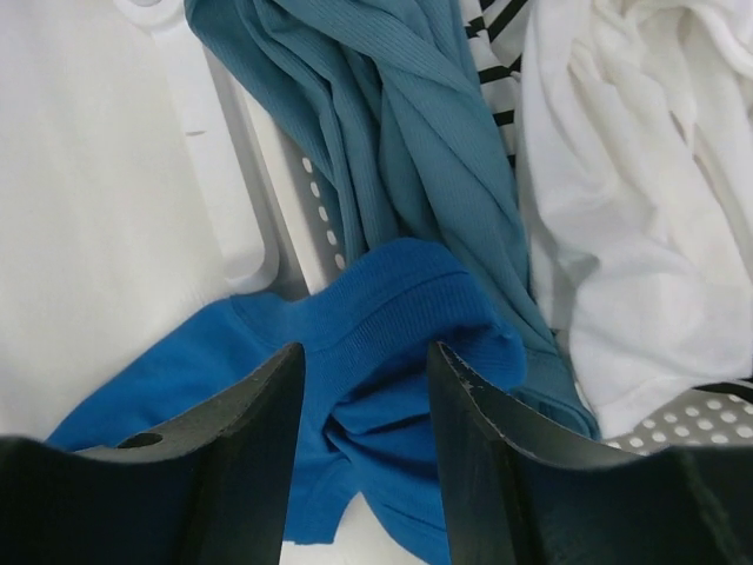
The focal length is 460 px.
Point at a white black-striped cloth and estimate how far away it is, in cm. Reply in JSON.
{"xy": [495, 22], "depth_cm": 19.4}
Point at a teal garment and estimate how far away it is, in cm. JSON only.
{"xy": [370, 81], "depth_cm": 18.2}
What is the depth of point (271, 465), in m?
0.097
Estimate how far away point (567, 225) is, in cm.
16.6
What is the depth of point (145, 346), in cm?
31.8
